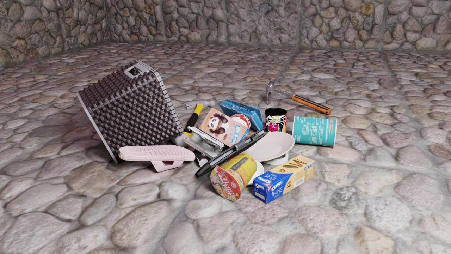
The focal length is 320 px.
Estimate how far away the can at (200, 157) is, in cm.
105.9
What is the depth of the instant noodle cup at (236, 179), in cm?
88.6
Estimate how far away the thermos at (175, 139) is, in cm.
122.7
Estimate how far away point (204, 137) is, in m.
1.20
